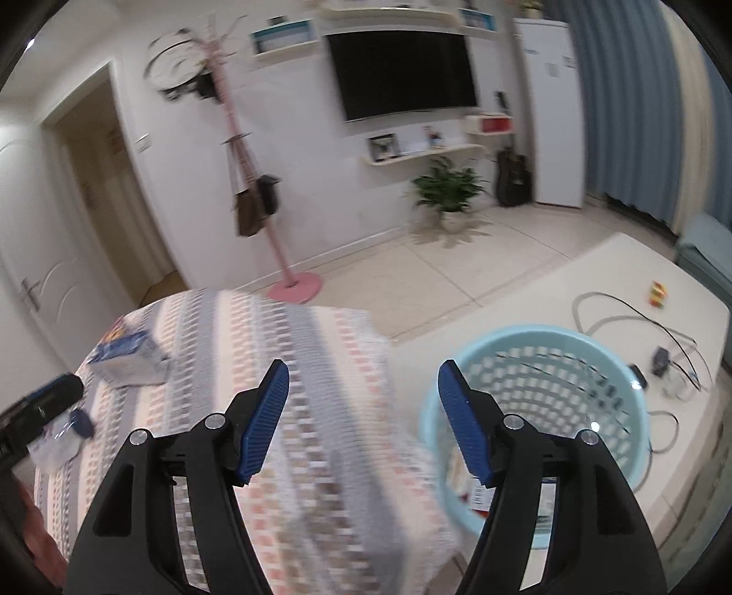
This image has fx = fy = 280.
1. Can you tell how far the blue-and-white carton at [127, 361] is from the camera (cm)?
The depth is 22.5 cm.
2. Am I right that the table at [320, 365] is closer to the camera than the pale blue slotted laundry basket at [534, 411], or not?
Yes.
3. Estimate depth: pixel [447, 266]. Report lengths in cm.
Roughly 161.1 cm from the viewpoint.
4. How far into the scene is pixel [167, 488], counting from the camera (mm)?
Maybe 52 mm.
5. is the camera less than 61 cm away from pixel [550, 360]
Yes.
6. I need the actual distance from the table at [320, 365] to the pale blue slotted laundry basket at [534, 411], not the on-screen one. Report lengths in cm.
Best guess: 36.0 cm.
